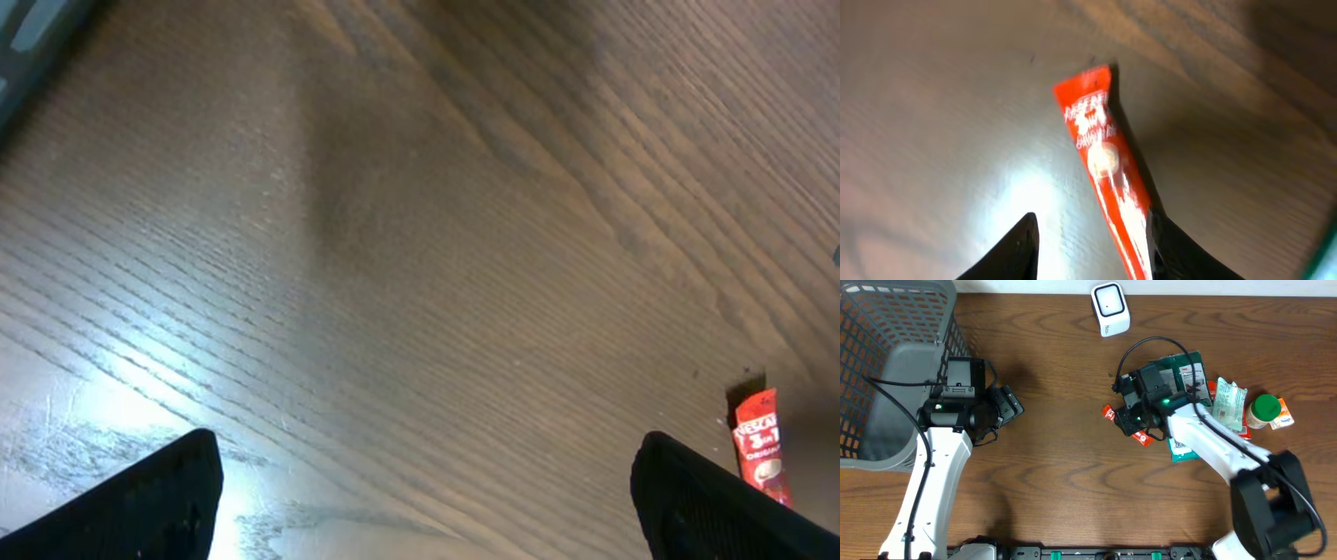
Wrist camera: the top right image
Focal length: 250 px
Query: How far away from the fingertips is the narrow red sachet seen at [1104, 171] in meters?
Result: 0.048m
